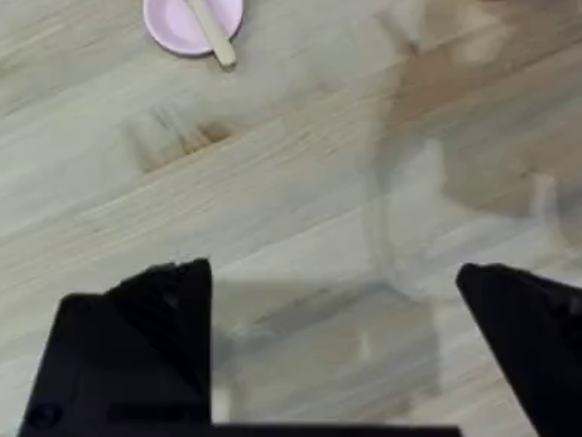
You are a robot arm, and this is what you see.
**Question:** how far apart the point at [260, 59] and the point at [465, 63]
(Unit: m) Number only.
**Answer:** 0.162

**Question:** how far apart the point at [269, 361] and the point at [6, 83]
(Unit: m) Number only.
**Answer:** 0.305

**Question:** how far apart the point at [129, 92] and the point at [332, 152]
(Unit: m) Number only.
**Answer:** 0.168

**Question:** Could you estimate how far the point at [6, 83] is from the camera? (Unit: m) Number only.
**Answer:** 0.421

**Question:** How far does the camera sit from the point at [465, 63]? (Unit: m) Number only.
**Answer:** 0.459

**Question:** What's the depth of the point at [260, 59] in this frame? (Unit: m) Number only.
**Answer:** 0.445

